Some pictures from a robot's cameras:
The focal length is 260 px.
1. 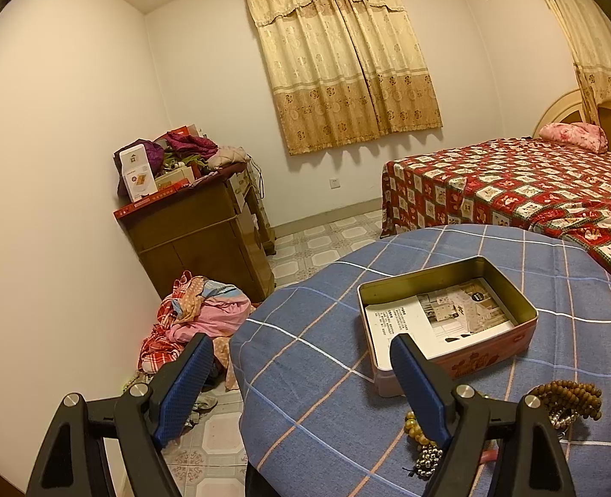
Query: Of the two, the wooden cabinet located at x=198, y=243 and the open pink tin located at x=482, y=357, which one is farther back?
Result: wooden cabinet
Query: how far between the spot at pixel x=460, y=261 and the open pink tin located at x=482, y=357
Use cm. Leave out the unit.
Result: 15.9
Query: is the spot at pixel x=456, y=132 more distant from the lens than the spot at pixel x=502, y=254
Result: Yep.
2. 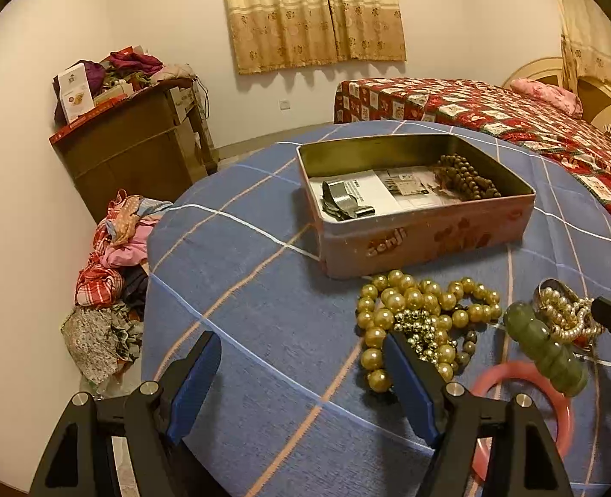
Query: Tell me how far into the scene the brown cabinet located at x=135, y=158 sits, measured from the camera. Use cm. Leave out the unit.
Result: 92.3
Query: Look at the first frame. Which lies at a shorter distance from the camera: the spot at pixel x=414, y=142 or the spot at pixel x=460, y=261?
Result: spot at pixel x=460, y=261
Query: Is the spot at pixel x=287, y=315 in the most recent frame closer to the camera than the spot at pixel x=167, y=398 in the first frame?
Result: Nope.
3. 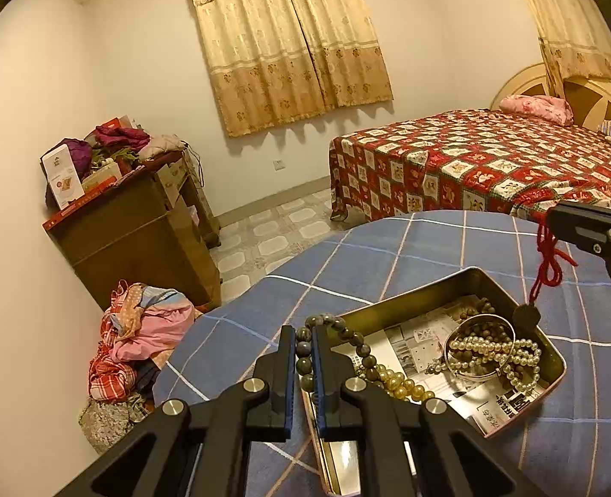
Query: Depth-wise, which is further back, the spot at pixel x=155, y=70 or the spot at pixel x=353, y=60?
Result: spot at pixel x=353, y=60
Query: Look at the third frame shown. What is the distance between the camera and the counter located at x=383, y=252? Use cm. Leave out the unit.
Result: 35.6
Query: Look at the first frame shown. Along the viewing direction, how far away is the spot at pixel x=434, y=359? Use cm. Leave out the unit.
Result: 20.9
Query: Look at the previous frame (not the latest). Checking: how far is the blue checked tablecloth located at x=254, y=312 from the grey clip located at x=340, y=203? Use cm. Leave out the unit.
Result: 12.0
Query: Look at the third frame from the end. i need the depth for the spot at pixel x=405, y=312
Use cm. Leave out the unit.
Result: 33.9
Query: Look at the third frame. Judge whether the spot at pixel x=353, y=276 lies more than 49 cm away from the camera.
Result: Nope.
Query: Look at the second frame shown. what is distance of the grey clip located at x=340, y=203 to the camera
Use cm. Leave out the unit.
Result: 22.6
